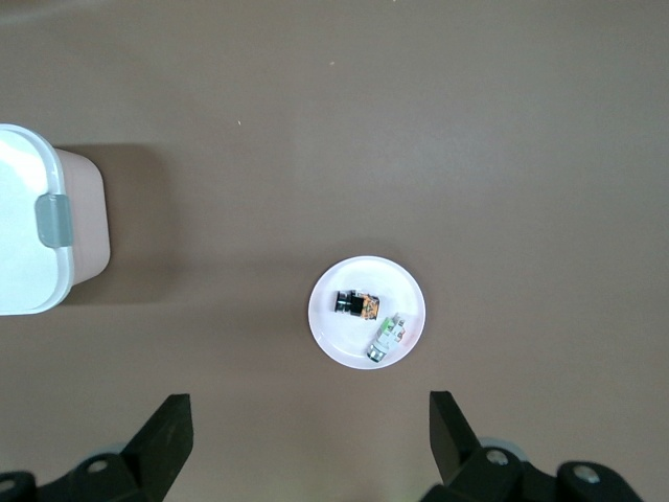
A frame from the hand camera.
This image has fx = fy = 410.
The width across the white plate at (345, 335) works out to 18 centimeters.
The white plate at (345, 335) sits 66 centimeters from the camera.
